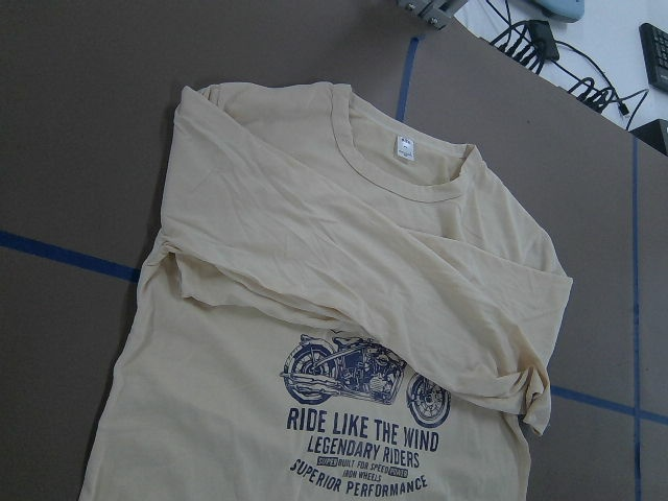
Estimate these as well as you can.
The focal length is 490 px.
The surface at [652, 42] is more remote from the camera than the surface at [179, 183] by 60.6 cm.
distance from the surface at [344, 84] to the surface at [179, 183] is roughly 20.5 cm
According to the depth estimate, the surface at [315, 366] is 41.1 cm from the camera.
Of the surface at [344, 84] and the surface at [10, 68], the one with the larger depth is the surface at [344, 84].
